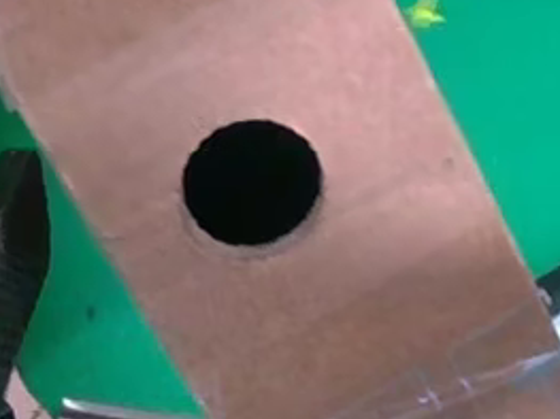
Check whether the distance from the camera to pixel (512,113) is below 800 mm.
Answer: yes
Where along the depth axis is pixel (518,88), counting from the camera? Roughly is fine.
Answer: 388 mm
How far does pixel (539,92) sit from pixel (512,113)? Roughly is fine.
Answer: 15 mm
